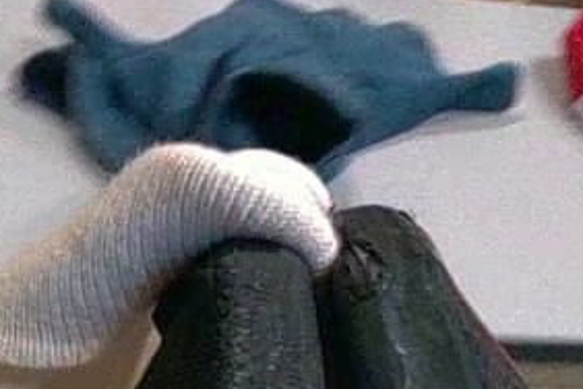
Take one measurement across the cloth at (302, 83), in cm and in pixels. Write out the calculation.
Real size ~ 36.2 cm
Opposite edges: (21, 73), (513, 92)
Size in pixels = sqrt((513 - 21)**2 + (92 - 73)**2) = 492 px
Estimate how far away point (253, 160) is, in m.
0.084
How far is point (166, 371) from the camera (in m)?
0.067
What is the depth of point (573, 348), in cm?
39.4
